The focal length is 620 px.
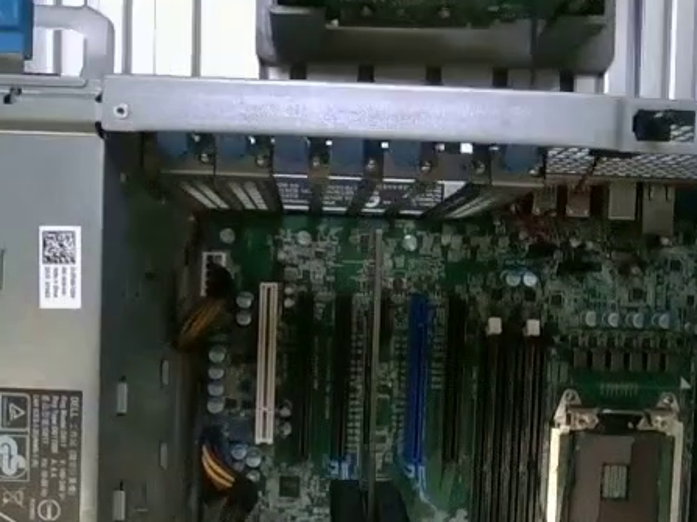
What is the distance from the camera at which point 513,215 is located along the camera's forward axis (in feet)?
1.125

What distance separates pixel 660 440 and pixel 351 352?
181mm

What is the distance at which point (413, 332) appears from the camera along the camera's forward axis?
33.6 centimetres

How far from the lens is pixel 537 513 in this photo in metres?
0.336

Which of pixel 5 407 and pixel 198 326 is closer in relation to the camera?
pixel 5 407

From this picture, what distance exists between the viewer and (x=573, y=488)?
0.339 m

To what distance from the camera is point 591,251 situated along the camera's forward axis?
34.8 cm

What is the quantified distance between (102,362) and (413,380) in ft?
0.617

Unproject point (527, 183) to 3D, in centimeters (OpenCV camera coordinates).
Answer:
(6.7, -2.9, 23.6)

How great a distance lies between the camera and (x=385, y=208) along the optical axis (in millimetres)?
320

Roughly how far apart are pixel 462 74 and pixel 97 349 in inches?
10.65

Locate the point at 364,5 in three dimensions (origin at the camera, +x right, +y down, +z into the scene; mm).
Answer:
(8, -132, 328)

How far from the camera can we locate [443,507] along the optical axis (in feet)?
1.099

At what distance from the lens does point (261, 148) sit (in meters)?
0.226

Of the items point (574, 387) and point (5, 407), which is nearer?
point (5, 407)

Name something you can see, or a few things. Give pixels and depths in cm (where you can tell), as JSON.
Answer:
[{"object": "CPU socket", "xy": [616, 476], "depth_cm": 34.2}, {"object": "ram", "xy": [375, 338]}]

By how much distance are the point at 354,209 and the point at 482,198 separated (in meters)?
0.077

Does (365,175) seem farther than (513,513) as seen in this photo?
No
